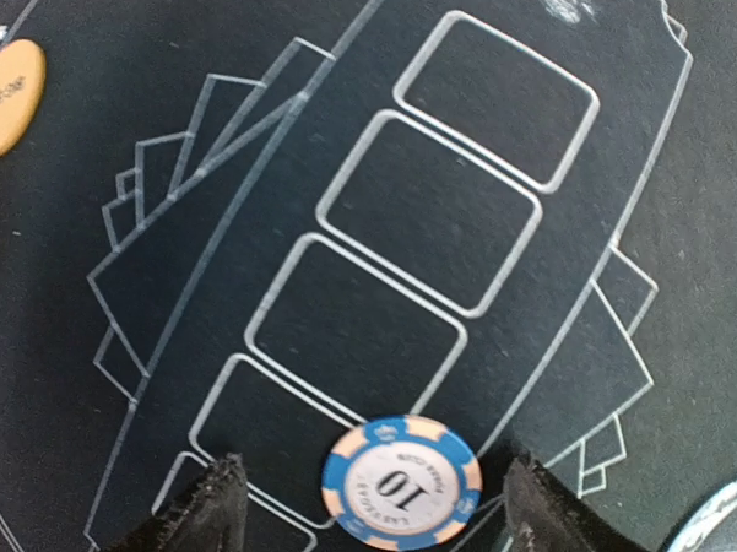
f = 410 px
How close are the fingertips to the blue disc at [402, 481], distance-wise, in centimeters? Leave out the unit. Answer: 0.7
